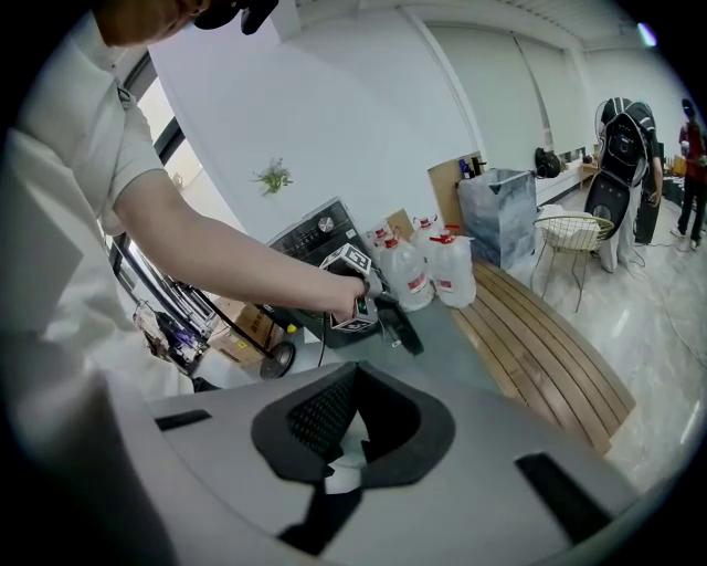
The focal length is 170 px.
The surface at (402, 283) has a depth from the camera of 97.4 cm.
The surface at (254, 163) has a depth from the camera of 107.6 cm.
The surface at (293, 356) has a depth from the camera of 133.0 cm.
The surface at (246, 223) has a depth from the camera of 132.0 cm.
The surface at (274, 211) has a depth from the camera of 130.7 cm.
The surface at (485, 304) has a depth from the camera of 96.8 cm.
